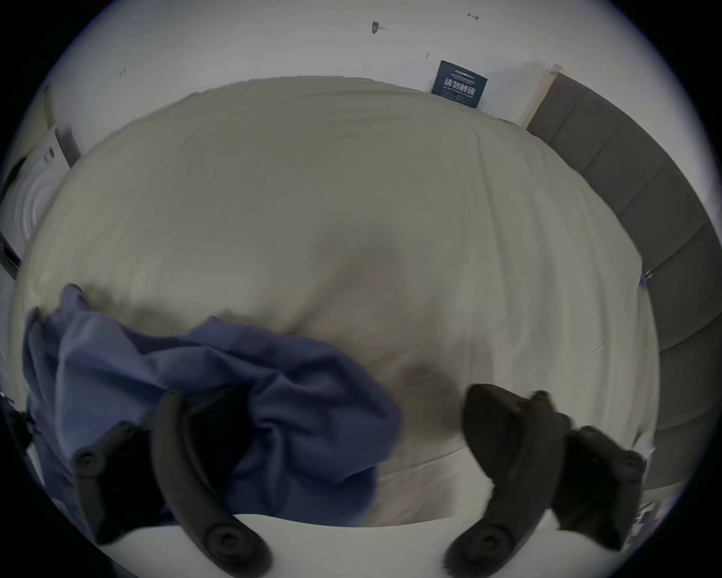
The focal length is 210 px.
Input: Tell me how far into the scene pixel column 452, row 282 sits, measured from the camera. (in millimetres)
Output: 124 millimetres
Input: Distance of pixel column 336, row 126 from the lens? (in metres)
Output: 0.193 metres
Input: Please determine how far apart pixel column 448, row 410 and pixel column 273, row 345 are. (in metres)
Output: 0.090 metres
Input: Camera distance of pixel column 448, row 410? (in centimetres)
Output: 9.3 centimetres
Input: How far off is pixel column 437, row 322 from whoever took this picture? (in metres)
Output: 0.112 metres
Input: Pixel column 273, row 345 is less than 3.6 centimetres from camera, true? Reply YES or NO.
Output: NO
